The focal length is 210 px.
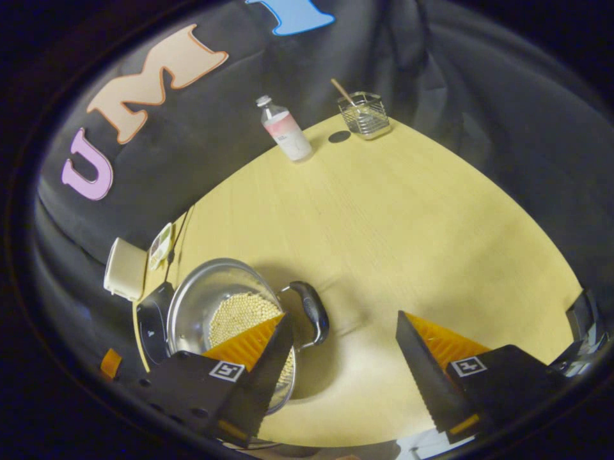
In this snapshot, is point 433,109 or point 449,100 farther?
point 433,109

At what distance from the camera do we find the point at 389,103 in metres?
0.505

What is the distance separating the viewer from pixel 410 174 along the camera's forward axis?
295mm

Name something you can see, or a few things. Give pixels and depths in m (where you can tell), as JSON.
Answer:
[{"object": "bare yellow wooden counter", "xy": [391, 217], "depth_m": 0.273}, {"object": "wire basket", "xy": [367, 114]}, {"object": "small pink-and-white bottle", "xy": [284, 130], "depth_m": 0.371}]

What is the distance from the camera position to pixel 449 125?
48.9 centimetres

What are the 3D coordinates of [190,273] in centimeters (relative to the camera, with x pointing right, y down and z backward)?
(-18.9, 7.6, -28.6)

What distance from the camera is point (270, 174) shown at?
489 mm

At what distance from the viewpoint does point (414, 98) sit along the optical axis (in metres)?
0.488

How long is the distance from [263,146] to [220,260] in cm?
43.3

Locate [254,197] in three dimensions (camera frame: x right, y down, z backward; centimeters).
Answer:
(-12.3, -8.4, -46.4)

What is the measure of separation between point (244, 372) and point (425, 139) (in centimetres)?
45.3

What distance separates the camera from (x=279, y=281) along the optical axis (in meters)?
0.307

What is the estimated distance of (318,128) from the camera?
1.696ft

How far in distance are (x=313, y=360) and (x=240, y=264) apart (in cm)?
17.0

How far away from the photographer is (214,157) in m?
0.535

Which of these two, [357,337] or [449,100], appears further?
[449,100]

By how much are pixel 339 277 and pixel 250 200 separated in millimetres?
308

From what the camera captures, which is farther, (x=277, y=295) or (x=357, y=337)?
(x=277, y=295)
